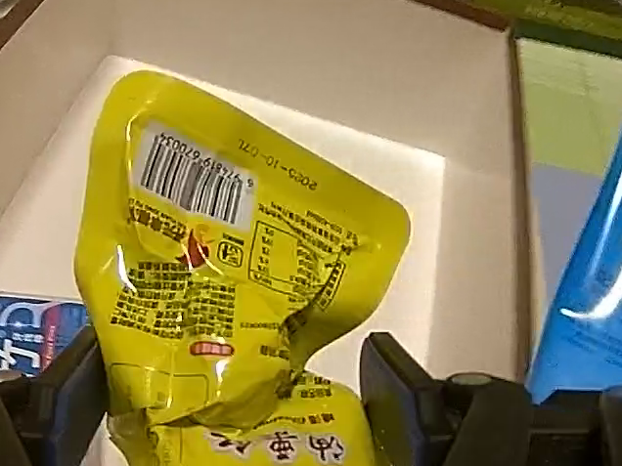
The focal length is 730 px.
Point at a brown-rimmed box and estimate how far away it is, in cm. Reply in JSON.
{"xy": [396, 79], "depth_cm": 43.0}
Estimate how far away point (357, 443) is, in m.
0.128
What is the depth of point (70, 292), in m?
0.348
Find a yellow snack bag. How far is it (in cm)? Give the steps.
Position in the image: (228, 251)
Edge pixels: (83, 209), (323, 345)
Apparent size = sqrt((323 - 83)^2 + (345 - 209)^2) = 276 px
Real size ≈ 5.7 cm
Distance = focal length * real size / apparent size = 730 * 5.7 / 276 = 15.1 cm
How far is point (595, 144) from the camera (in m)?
0.505
